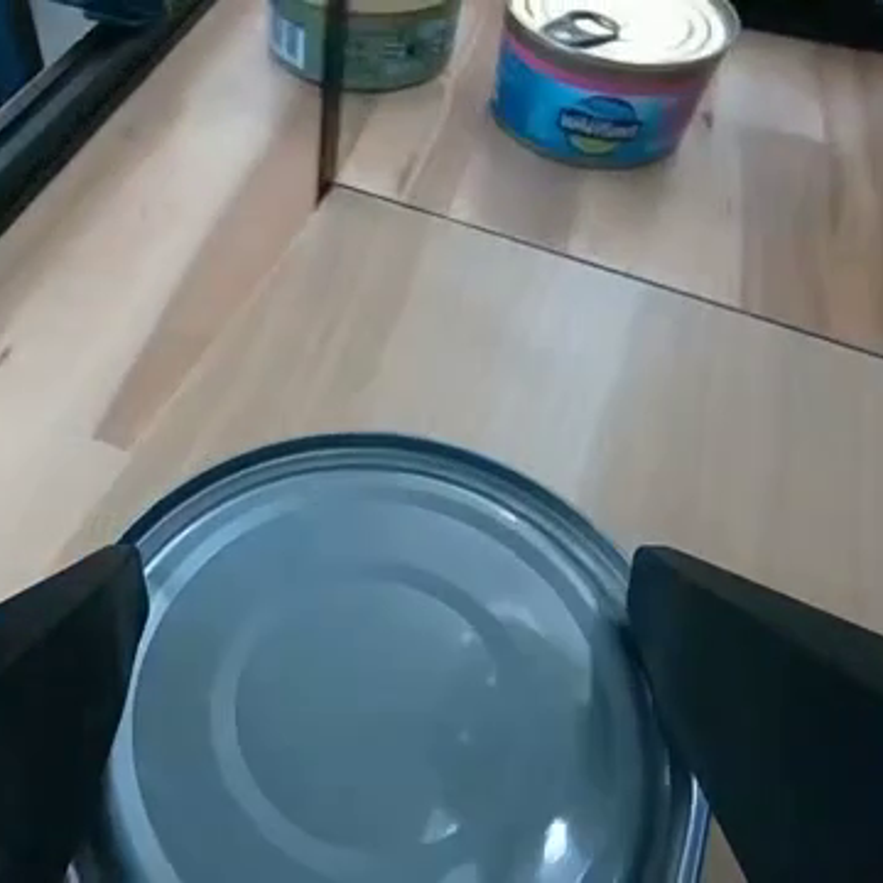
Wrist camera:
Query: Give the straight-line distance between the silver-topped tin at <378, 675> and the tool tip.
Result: ~13 mm
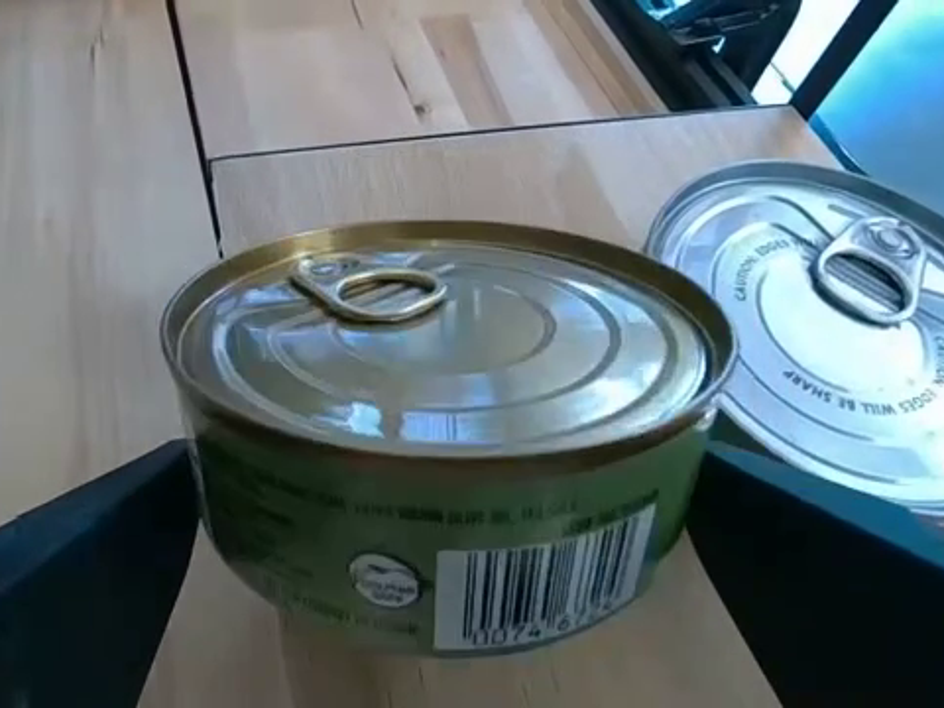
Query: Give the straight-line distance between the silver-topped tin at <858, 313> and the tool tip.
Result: ~91 mm
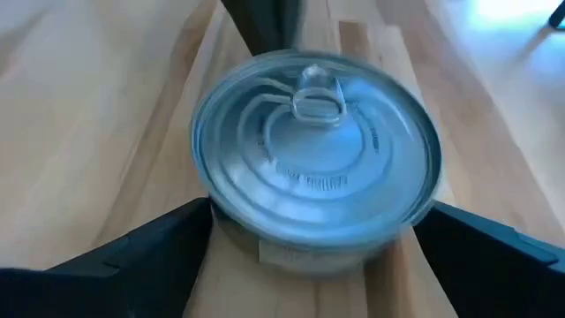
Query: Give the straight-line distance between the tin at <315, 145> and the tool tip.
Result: ~28 mm
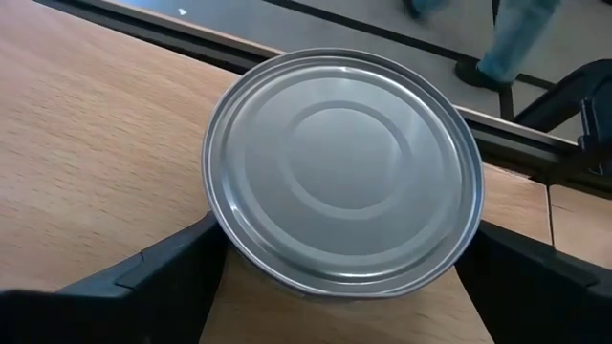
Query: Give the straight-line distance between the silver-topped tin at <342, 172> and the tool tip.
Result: ~24 mm
